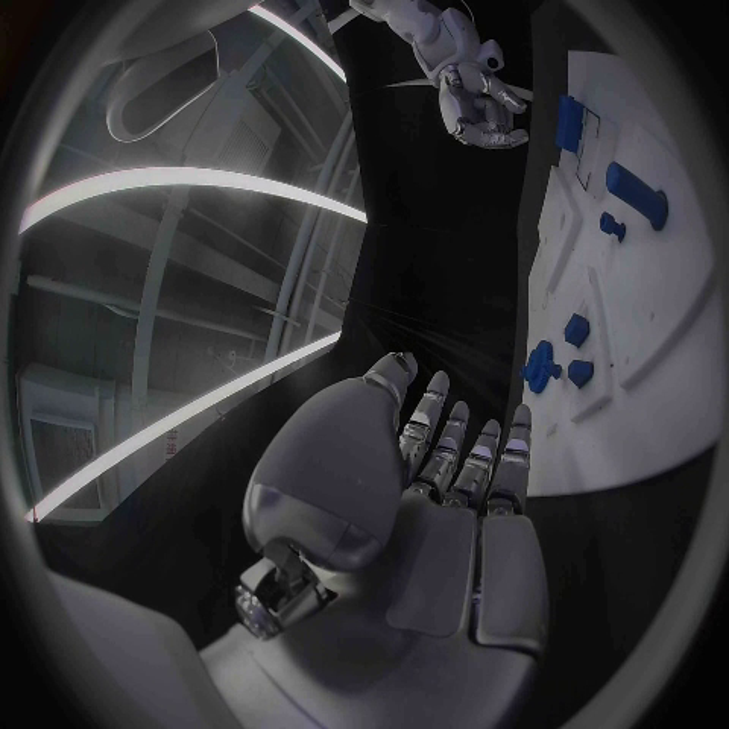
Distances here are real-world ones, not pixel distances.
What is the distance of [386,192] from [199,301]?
6.748 feet

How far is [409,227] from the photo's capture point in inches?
55.01

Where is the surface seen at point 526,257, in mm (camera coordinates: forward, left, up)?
(366, -368, 202)

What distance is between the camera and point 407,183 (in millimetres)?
1159

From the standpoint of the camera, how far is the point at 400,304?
1.340 metres

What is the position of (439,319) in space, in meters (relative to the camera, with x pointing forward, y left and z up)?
(1.160, -0.430, 0.221)

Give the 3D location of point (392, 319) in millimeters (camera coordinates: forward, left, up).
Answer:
(1354, -171, 250)

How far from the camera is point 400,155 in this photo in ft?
3.439

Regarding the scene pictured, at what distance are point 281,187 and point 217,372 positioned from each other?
1.881 metres

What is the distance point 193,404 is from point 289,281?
1413 mm

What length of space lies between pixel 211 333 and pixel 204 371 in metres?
0.403

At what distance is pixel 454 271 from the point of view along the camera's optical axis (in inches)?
45.07

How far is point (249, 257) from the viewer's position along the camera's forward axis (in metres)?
2.089

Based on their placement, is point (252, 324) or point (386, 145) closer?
point (386, 145)

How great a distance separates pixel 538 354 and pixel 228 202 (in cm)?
272.3

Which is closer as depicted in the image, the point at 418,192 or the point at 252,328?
the point at 418,192

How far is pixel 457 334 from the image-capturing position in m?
1.085

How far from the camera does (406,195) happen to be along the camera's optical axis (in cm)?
122.7

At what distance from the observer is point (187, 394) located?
195.8cm

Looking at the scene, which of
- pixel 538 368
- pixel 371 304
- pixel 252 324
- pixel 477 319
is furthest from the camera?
pixel 252 324

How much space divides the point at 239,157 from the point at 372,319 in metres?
2.204

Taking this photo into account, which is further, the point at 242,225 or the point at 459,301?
the point at 242,225

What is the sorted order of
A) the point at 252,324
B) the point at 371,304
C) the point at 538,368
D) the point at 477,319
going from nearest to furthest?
the point at 538,368 → the point at 477,319 → the point at 371,304 → the point at 252,324
